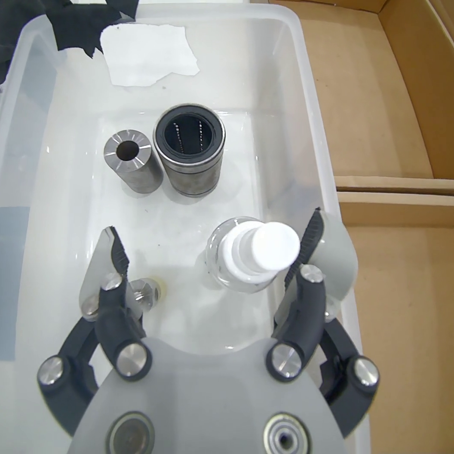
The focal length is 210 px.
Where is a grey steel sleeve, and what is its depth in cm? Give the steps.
Position in the image: (131, 161)
Opposite edges: (112, 135), (159, 184)
Size in the image = sqrt((159 - 112)**2 + (184 - 135)**2) = 68 px
True size ~ 5.7 cm
Distance from the camera = focal length * true size / size in the image = 210 * 5.7 / 68 = 17.6 cm
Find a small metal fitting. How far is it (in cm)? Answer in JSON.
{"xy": [146, 294], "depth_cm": 14.6}
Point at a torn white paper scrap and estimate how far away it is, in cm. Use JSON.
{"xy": [148, 53], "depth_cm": 16.3}
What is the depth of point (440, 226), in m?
0.207
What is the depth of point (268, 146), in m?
0.199
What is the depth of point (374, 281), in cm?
19.6
